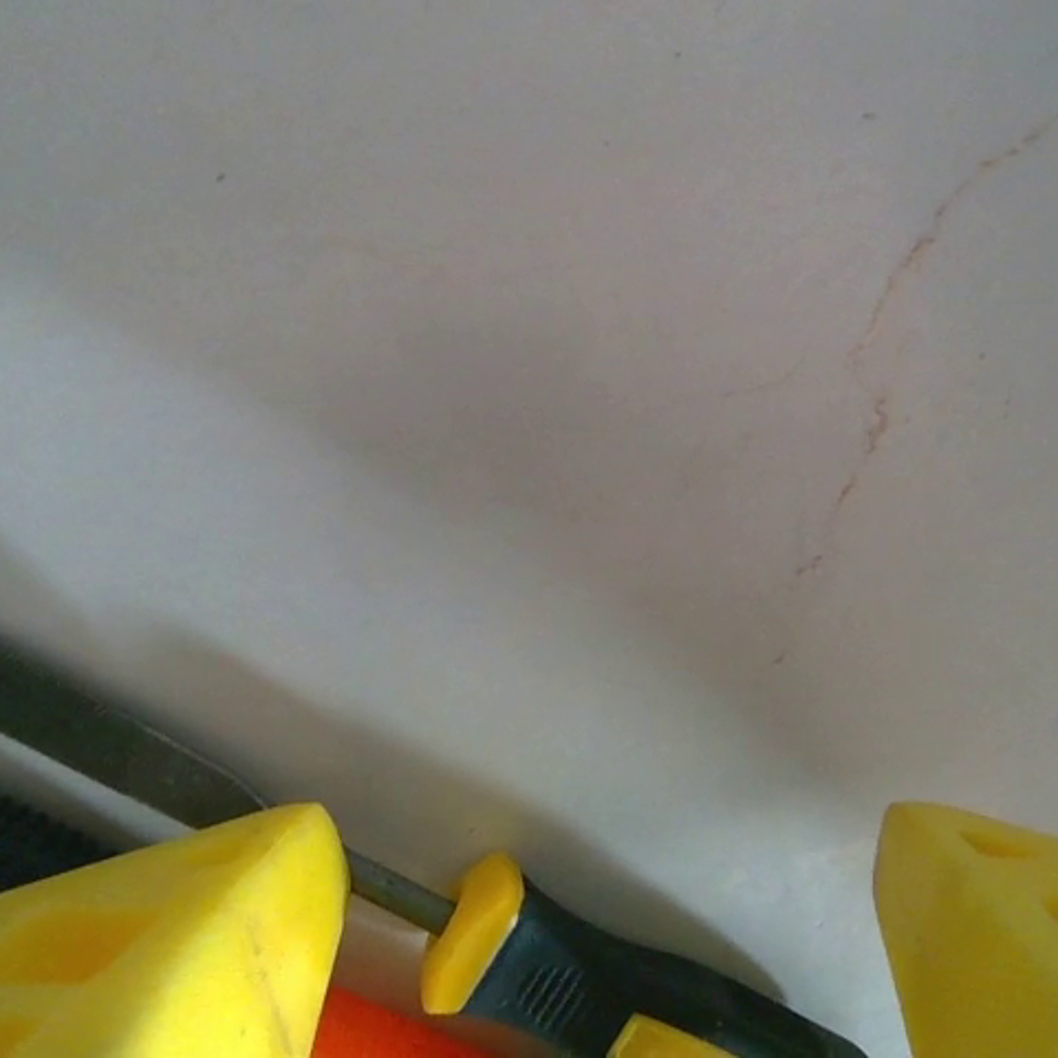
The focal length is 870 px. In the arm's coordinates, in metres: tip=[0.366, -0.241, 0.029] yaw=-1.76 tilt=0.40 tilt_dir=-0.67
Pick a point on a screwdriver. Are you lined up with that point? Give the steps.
Screwdriver: pixel (512, 959)
Spot straight below the gripper: (587, 812)
Gap right in the picture: about -0.010 m
Gap up in the picture: about -0.015 m
Picture right, in the arm's axes = (cos(yaw), sin(yaw)) = (cos(-1.76), sin(-1.76)) = (-0.188, -0.982)
Picture up, in the arm's axes = (-sin(yaw), cos(yaw)) = (0.982, -0.188)
Move = gap right * picture right + gap up * picture up = -0.010 * (-0.188, -0.982) + (-0.015) * (0.982, -0.188) = (-0.013, 0.013) m
New position = tip + move = (0.366, -0.241) + (-0.013, 0.013) = (0.353, -0.228) m
Length of the move = sqrt((-0.013)^2 + 0.013^2) = 0.018 m
Lined up (within 0.02 m)? 0.018 < 0.02, so yes
